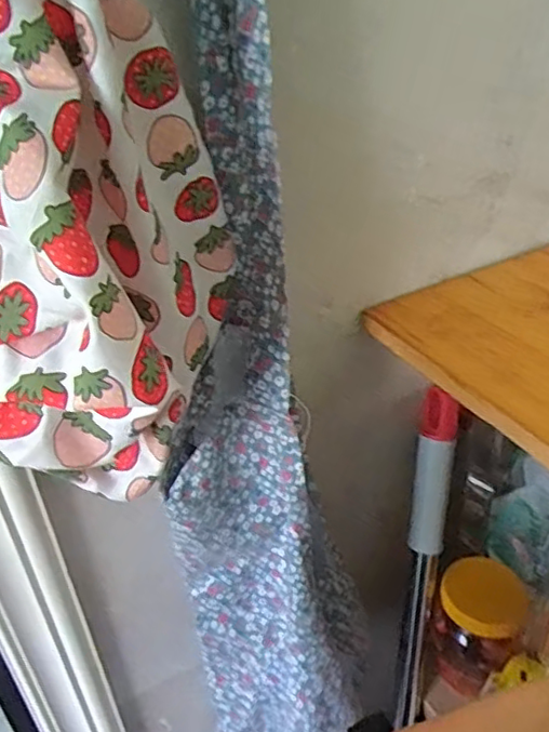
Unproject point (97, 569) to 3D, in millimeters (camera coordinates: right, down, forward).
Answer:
(-135, 155, 487)

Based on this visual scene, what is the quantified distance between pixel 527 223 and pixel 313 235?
198 millimetres

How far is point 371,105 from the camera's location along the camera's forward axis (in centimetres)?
41.0

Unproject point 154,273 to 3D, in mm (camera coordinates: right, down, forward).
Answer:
(-62, -47, 323)

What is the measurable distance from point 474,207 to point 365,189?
0.102 meters

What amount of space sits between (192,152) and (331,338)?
0.638 feet

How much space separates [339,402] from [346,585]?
6.09 inches

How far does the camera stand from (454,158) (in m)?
0.460

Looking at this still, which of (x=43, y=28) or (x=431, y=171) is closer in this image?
(x=43, y=28)

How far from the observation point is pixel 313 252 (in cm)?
44.0

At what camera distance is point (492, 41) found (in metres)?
0.428

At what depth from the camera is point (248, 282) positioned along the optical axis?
1.309ft

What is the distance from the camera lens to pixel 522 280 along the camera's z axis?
50.0 cm

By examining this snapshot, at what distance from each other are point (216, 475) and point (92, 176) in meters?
0.221

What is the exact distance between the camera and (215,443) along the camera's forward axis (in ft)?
1.416

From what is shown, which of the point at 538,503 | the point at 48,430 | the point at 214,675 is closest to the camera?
the point at 48,430

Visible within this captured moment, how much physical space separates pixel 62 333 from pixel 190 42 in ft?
0.525

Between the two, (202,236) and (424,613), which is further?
(424,613)

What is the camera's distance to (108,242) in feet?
1.072

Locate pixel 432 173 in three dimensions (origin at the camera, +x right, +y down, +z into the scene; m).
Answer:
(0.110, -0.135, 0.457)

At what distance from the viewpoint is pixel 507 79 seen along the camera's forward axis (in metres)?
0.449

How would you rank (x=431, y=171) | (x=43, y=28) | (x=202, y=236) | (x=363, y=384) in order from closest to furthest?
(x=43, y=28) → (x=202, y=236) → (x=431, y=171) → (x=363, y=384)

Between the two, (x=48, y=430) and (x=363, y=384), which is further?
(x=363, y=384)
